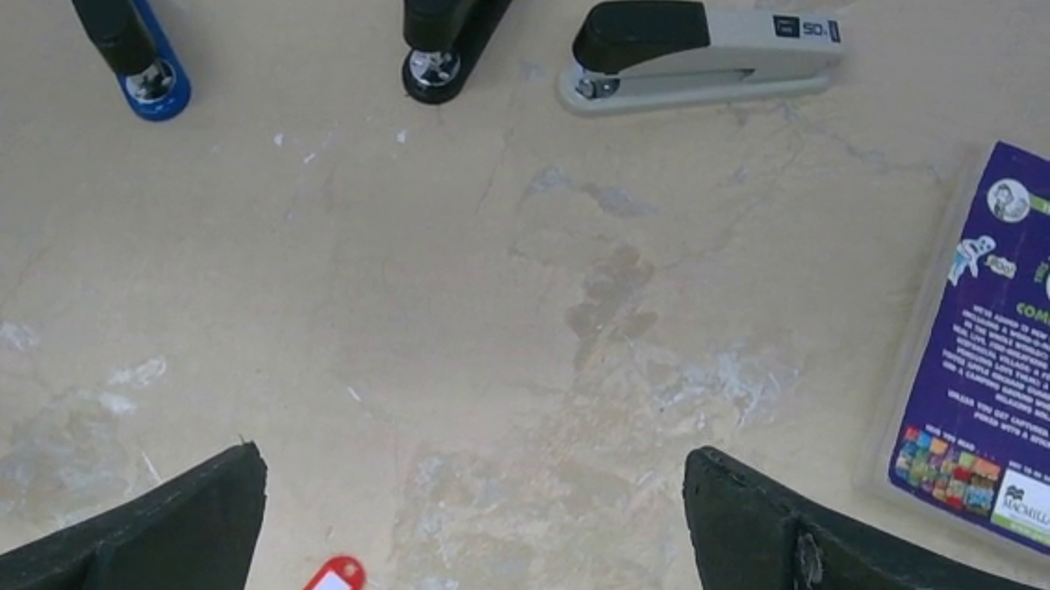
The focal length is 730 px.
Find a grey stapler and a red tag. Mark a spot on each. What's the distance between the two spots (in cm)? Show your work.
Grey stapler: pixel (648, 52), depth ≈ 37.2 cm
Red tag: pixel (338, 581), depth ≈ 36.9 cm
Gap across the image ≈ 31.3 cm
Depth gap = 37.2 − 36.9 = 0.3 cm
Total distance = √(gap across the image² + depth gap²) = √(31.3² + 0.3²) = 31.3 cm
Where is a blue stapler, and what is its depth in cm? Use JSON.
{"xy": [125, 32], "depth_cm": 37.0}
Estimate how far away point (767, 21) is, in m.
0.380
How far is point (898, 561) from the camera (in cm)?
8.6
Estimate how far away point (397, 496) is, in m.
0.379
